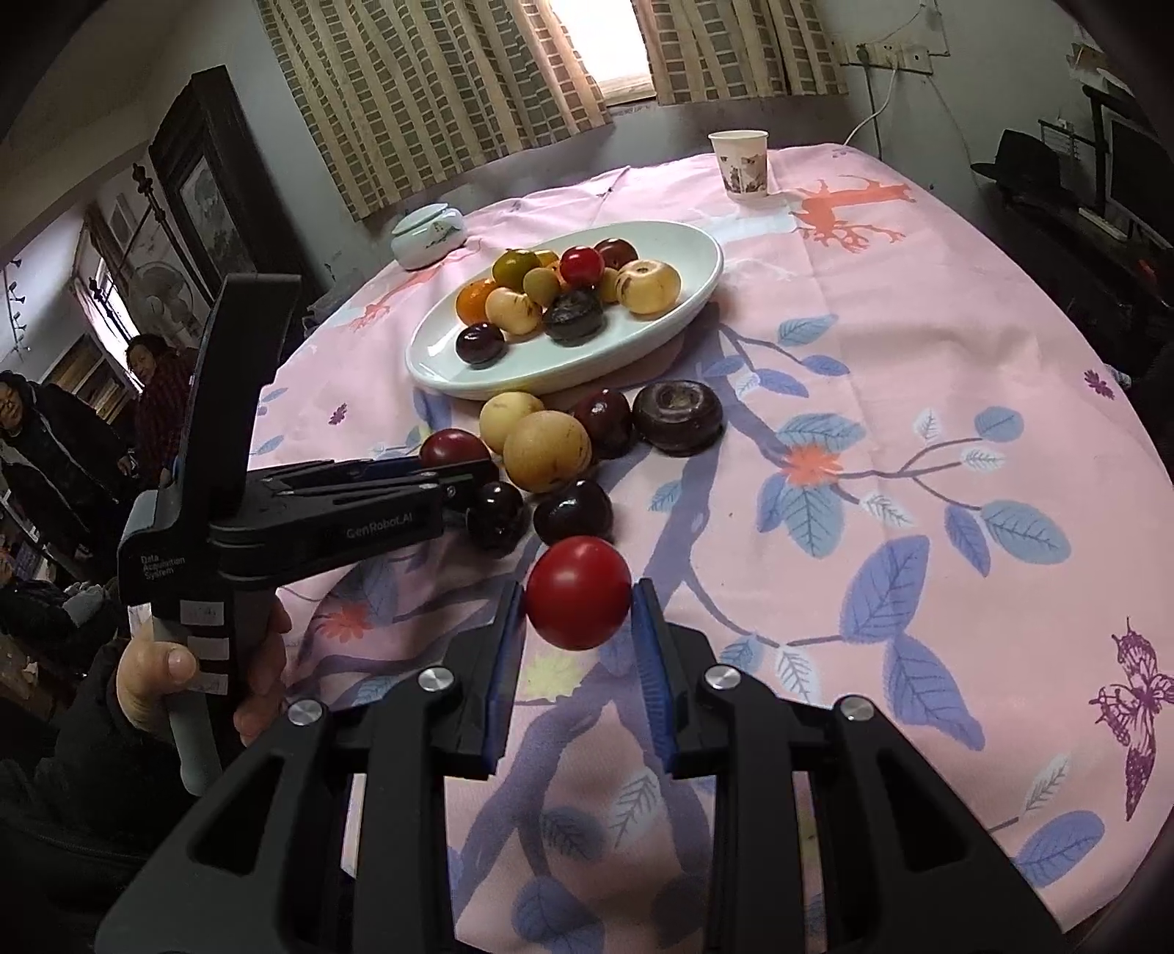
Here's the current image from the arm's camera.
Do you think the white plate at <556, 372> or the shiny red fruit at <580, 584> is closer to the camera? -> the shiny red fruit
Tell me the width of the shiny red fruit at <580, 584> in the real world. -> 3.2 centimetres
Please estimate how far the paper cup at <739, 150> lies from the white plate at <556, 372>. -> 40.2 centimetres
